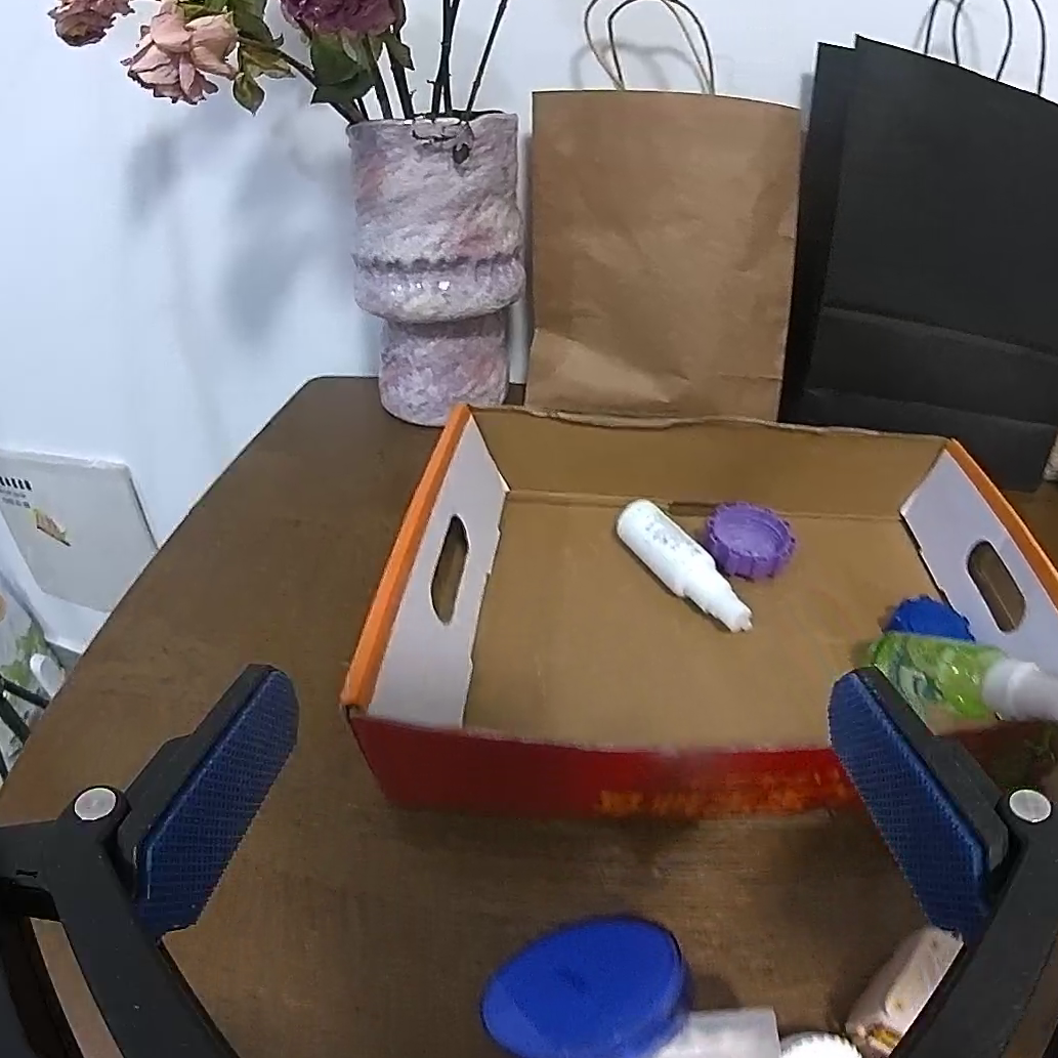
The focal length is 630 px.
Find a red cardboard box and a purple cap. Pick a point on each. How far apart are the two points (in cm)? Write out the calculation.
Red cardboard box: pixel (522, 674), depth ≈ 29.4 cm
Purple cap: pixel (750, 540), depth ≈ 35.2 cm
Gap in the image plane ≈ 14.1 cm
Depth gap = 35.2 - 29.4 = 5.8 cm
Straight-line distance = sqrt(gap in the image plane^2 + depth gap^2) = sqrt(14.1^2 + 5.8^2) = 15.2 cm
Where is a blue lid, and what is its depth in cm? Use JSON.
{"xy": [591, 998], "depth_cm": 13.7}
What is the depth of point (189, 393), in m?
0.624
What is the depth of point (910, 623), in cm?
30.2
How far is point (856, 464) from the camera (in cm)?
38.2
